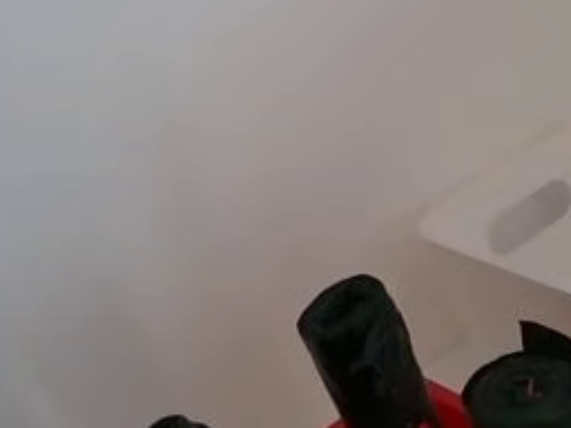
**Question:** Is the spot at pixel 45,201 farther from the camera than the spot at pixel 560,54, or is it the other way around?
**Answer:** spot at pixel 560,54

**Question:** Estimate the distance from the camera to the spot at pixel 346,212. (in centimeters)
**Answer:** 57.5

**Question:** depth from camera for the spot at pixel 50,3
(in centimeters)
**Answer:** 47.3

